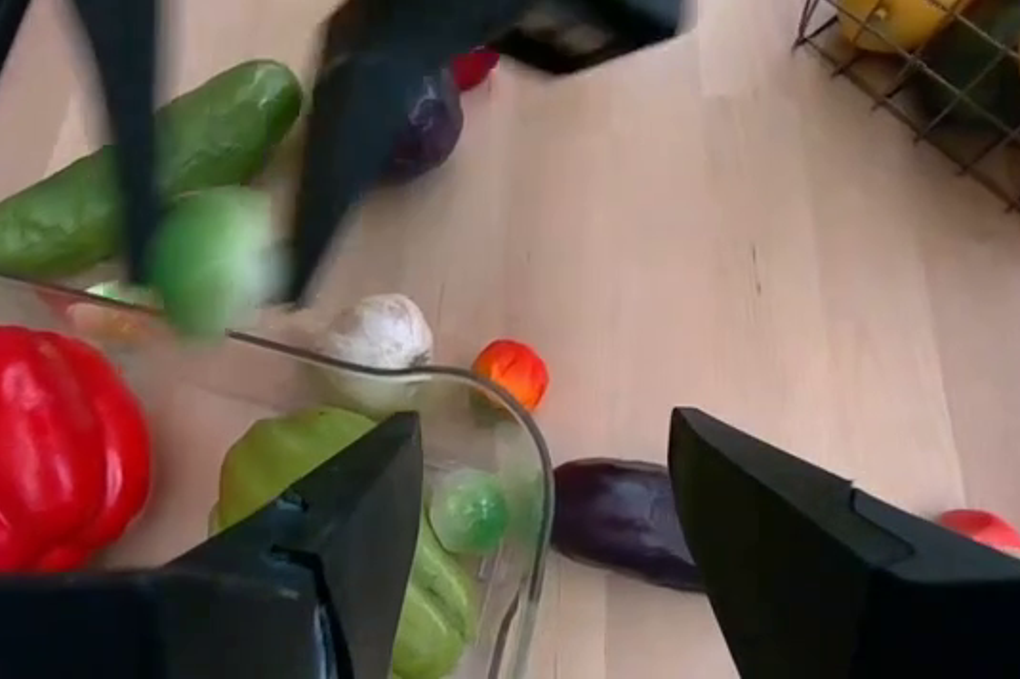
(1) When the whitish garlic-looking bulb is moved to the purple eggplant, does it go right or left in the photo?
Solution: Right.
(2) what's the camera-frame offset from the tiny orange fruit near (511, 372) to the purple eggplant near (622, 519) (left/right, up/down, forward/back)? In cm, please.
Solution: Right by 3.6 cm; down by 4.8 cm; back by 2.9 cm.
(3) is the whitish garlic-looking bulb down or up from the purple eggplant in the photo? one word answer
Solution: Up.
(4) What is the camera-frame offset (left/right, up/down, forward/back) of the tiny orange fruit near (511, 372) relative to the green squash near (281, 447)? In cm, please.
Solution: Right by 7.7 cm; up by 2.2 cm; forward by 3.7 cm.
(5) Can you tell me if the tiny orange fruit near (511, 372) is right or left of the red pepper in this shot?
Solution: Right.
